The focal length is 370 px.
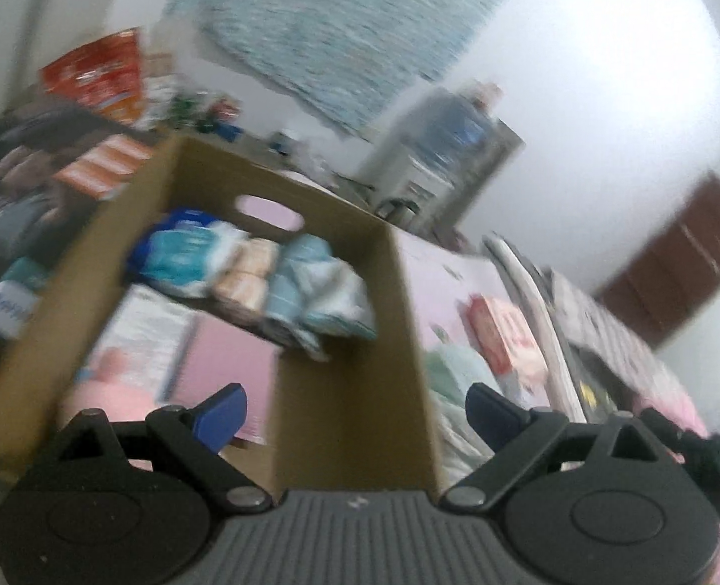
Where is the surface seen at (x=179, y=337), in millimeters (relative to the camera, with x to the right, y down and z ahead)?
(-160, 39, 301)

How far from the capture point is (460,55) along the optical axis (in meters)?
1.540

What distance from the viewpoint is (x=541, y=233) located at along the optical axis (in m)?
2.339

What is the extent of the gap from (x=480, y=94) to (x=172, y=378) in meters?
1.785

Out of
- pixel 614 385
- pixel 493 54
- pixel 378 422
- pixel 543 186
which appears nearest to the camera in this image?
pixel 378 422

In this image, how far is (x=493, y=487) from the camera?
61 mm

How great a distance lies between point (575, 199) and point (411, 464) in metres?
2.498

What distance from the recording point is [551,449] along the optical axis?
0.075 m

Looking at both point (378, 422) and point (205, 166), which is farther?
point (205, 166)

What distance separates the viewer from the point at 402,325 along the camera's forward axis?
346 millimetres

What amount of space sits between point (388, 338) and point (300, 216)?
192mm

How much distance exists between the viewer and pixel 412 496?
60 mm

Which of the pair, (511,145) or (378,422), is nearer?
(378,422)

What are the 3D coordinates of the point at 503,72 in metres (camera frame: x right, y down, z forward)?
(0.749, -1.157, 1.602)

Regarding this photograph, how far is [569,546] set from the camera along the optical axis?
42mm

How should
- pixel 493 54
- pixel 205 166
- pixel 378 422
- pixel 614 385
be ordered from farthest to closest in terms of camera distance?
pixel 493 54 > pixel 614 385 > pixel 205 166 > pixel 378 422

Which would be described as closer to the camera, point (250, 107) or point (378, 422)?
point (378, 422)

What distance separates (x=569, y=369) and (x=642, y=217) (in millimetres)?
2568

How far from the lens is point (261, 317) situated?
358 millimetres

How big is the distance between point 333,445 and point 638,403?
35.04 inches

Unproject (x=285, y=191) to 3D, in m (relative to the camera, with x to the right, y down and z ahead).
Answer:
(-0.088, -0.119, 0.424)

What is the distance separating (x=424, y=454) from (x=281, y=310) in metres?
0.194

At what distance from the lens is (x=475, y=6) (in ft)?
4.434
